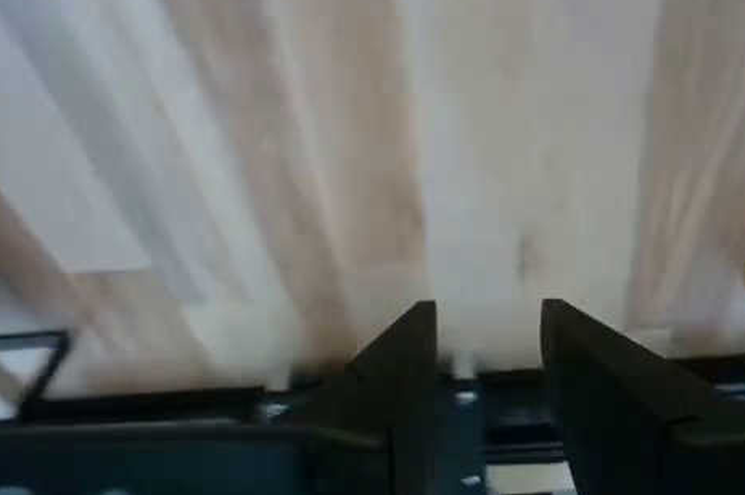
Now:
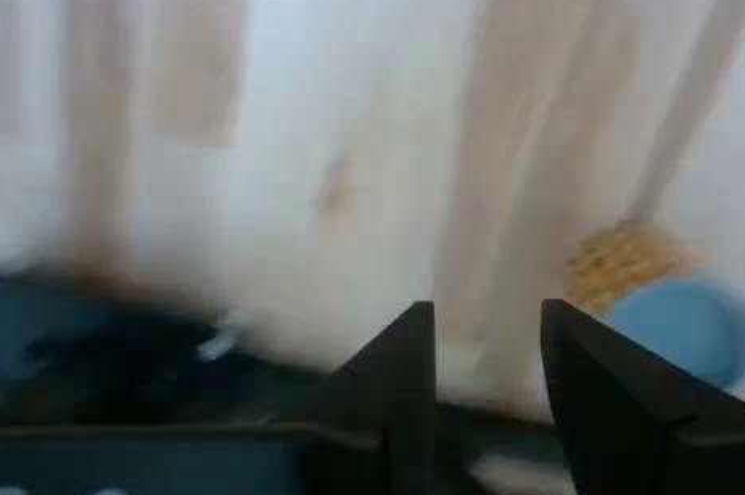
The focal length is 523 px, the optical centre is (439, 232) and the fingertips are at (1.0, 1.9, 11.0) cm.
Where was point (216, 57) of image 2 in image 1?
[396, 201]
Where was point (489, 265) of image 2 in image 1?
[676, 282]
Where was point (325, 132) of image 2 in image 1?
[510, 224]
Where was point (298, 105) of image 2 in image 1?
[480, 212]
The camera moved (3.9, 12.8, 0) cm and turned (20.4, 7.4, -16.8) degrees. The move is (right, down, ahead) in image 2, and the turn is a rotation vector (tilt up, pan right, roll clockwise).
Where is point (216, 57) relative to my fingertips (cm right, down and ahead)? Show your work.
Match in image 1: (396, 201)
Lens distortion: small
With the camera's turn undone = (396, 201) rotated by (-20.4, -7.4, 16.8) degrees = (307, 368)
Disparity in y = 368 - 57 = 311 px
Pixels from centre = 368 - 232 = 136 px
Depth = (focal length * move down - pixels from centre * move ahead) / disparity = (523 * 12.8 - 136 * 0) / 311 = (6694.4 - 0) / 311 = 6694.4 / 311 = 21.5 cm
Right of the camera ≈ -9.3 cm
Down from the camera ≈ -7.3 cm
From the fingertips = (right, down, depth) - fingertips = (-9.3, -7.3, 21.5) - (1.0, 1.9, 11.0) = (-10.3, -9.2, 10.5) cm
Would closing now pinch that exact spot? no
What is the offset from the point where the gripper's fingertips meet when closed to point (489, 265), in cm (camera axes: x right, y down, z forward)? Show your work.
Match in image 1: (676, 282)
Lens distortion: small
With the camera's turn undone = (676, 282) rotated by (-20.4, -7.4, 16.8) degrees = (569, 541)
Disparity in y = 541 - 265 = 276 px
Pixels from centre = 541 - 232 = 309 px
Depth = (focal length * move down - pixels from centre * move ahead) / disparity = (523 * 12.8 - 309 * 0) / 276 = (6694.4 - 0) / 276 = 6694.4 / 276 = 24.3 cm
Right of the camera = (x - centre x) * depth / focal length = (489 - 439) * 24.3 / 523 = 2.3 cm
Down from the camera = (y - centre y) * depth / focal length = (265 - 232) * 24.3 / 523 = 1.5 cm
From the fingertips = (right, down, depth) - fingertips = (2.3, 1.5, 24.3) - (1.0, 1.9, 11.0) = (1.3, -0.4, 13.3) cm
Would closing now pinch that exact spot? no
